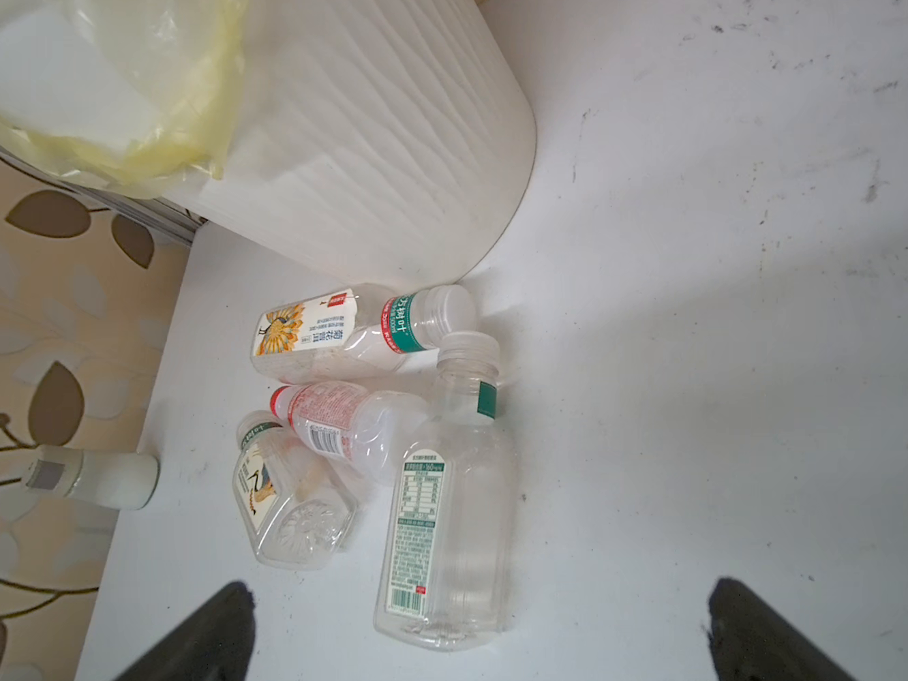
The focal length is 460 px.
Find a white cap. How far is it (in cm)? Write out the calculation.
Location: (464, 345)
Edges: (440, 345), (499, 350)
Size in the image = √((499 − 440)² + (350 − 345)²) = 59 px
True size ≈ 3.8 cm
Distance from the camera = focal length × true size ÷ size in the image = 460 × 3.8 ÷ 59 = 29.6 cm
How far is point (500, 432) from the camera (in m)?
0.297
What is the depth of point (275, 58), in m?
0.207
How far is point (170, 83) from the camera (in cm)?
17.9
